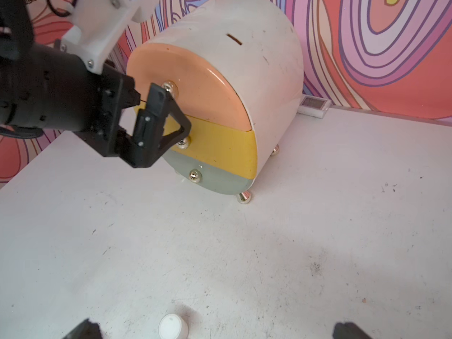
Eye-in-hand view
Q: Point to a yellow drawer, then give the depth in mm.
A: 223,148, 346mm
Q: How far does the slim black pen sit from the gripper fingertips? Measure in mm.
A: Not in frame
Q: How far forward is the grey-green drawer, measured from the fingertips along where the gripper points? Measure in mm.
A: 314
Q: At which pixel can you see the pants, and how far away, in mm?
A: Can't see any pants
